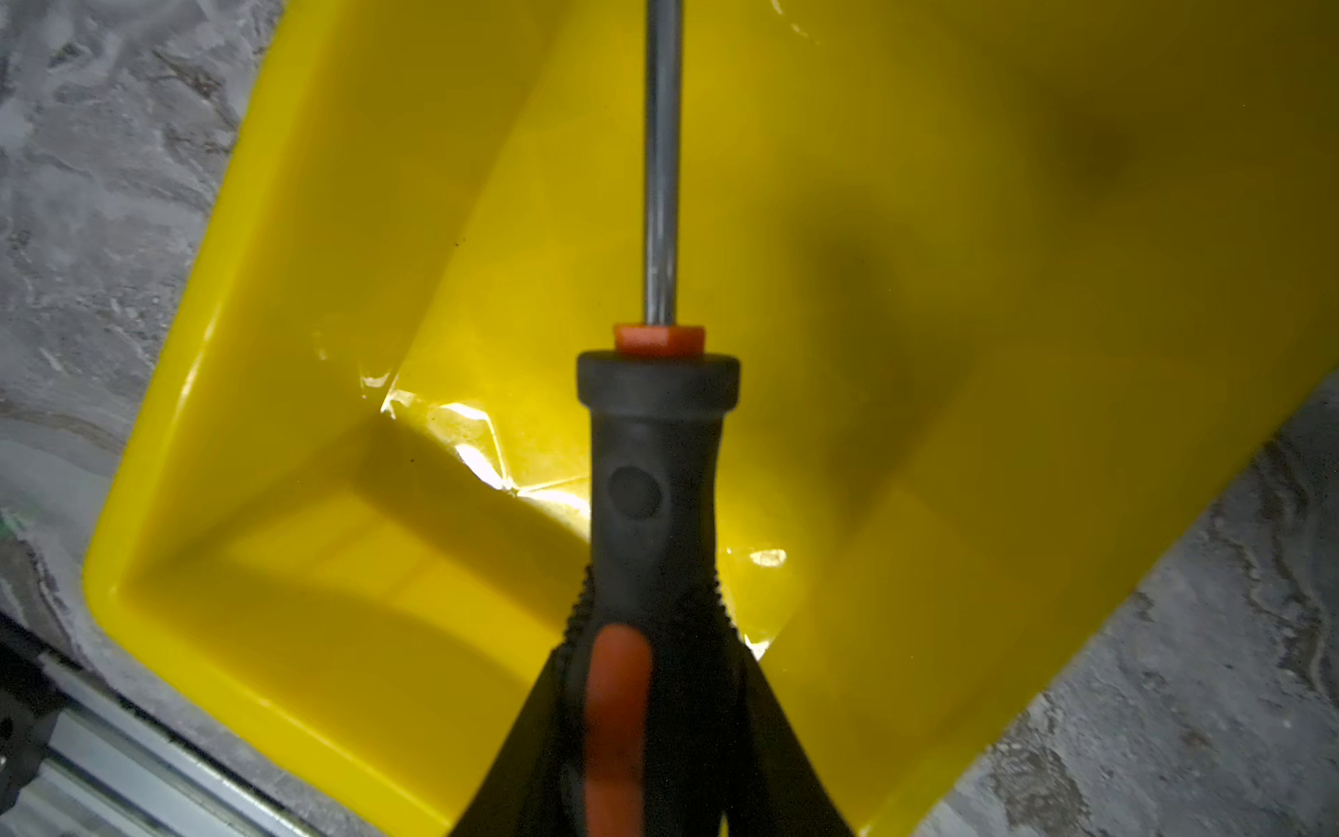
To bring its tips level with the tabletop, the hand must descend 3in.
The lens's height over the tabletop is 6in.
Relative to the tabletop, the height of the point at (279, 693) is 3in.
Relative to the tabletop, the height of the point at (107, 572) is 3in.
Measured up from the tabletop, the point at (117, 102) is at 0in.
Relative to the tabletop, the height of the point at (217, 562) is 2in.
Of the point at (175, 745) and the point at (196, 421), the point at (196, 421) is higher.
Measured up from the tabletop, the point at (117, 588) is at 3in.
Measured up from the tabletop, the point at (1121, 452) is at 2in.
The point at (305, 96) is 3in above the tabletop.
